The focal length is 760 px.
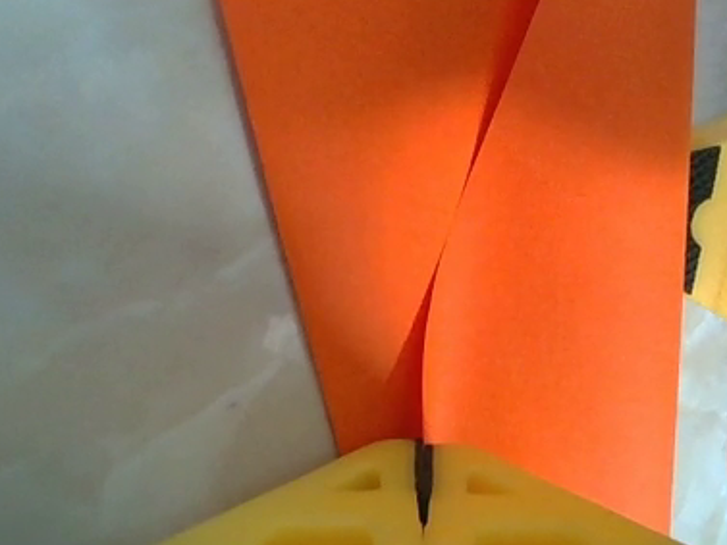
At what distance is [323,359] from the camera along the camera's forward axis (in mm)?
87

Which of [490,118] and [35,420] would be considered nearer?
[35,420]

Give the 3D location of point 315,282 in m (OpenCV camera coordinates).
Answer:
(-0.005, 0.001, 0.084)

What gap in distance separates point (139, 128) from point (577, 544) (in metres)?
0.055

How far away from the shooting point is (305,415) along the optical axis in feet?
0.289

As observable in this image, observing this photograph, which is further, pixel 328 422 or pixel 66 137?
pixel 328 422

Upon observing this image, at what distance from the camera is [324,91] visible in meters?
0.079

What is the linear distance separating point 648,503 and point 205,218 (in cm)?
8.7

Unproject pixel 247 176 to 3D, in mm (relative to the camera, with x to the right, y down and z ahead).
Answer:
(-12, -10, 77)

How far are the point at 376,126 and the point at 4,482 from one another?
0.049 m

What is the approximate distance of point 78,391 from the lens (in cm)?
7.1

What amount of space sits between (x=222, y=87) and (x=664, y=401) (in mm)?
84

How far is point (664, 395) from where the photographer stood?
0.383 ft

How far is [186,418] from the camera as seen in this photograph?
0.078m

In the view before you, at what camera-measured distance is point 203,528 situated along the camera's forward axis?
0.074 meters

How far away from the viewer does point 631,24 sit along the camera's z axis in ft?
0.323

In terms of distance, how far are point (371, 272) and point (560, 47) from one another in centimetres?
3.9

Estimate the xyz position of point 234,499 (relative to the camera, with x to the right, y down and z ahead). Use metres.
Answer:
(-0.014, 0.024, 0.084)

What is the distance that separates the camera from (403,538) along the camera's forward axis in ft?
0.232
